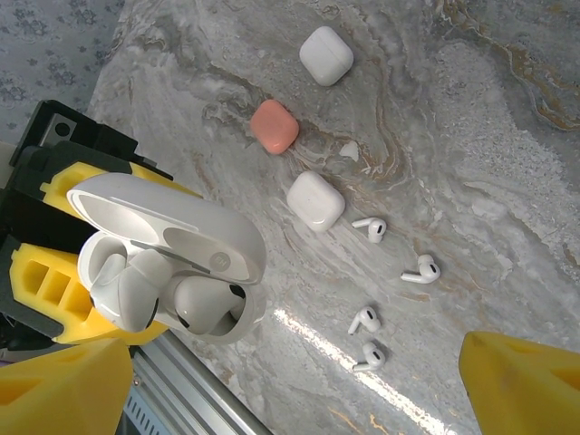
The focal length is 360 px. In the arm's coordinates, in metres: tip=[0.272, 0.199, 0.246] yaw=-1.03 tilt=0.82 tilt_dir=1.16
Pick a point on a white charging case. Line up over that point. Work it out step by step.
White charging case: pixel (212, 240)
Spot straight below the gripper: (443, 306)
Gap right in the image ≈ -0.011 m
Gap up in the image ≈ 0.028 m
Image right, in the arm's axes = (cos(yaw), sin(yaw)) = (cos(-1.03), sin(-1.03)) = (0.515, -0.857)
Image up, in the arm's axes = (-sin(yaw), cos(yaw)) = (0.857, 0.515)
Move = gap right × image right + gap up × image up = -0.011 × (0.515, -0.857) + 0.028 × (0.857, 0.515) = (0.018, 0.024) m
Goal = tip + move = (0.272, 0.199) + (0.018, 0.024) = (0.290, 0.223) m
Length of the move = √(0.018² + 0.024²) = 0.030 m
Already lined up (within 0.02 m)? 0.030 ≥ 0.02, so no
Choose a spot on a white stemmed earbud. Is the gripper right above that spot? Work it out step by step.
White stemmed earbud: pixel (430, 271)
Spot straight below the gripper: (443, 306)
Gap right in the image ≈ -0.005 m
Gap up in the image ≈ 0.028 m
Image right, in the arm's axes = (cos(yaw), sin(yaw)) = (cos(-1.03), sin(-1.03)) = (0.515, -0.857)
Image up, in the arm's axes = (-sin(yaw), cos(yaw)) = (0.857, 0.515)
Move = gap right × image right + gap up × image up = -0.005 × (0.515, -0.857) + 0.028 × (0.857, 0.515) = (0.021, 0.019) m
Goal = tip + move = (0.272, 0.199) + (0.021, 0.019) = (0.293, 0.218) m
Length of the move = √(0.021² + 0.019²) = 0.028 m
Lined up (within 0.02 m)? 0.028 ≥ 0.02, so no
